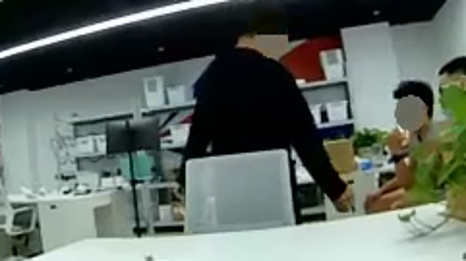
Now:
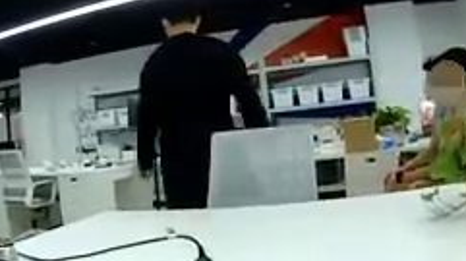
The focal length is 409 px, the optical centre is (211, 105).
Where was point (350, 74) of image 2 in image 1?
[328, 97]
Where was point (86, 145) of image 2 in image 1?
[65, 173]
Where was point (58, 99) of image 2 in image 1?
[37, 126]
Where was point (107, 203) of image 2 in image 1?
[87, 231]
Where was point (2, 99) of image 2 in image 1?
out of view
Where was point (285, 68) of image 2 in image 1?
hidden
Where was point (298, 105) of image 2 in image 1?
hidden
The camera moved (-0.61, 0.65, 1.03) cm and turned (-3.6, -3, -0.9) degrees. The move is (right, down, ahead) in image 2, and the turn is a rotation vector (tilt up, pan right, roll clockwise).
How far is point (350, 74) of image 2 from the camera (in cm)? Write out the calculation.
In image 1: (328, 97)
Lens distortion: too large to triangulate
Estimated depth ~ 512.3 cm
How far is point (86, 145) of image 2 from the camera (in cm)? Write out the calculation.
In image 1: (65, 173)
Lens distortion: too large to triangulate
Estimated depth ~ 547.2 cm
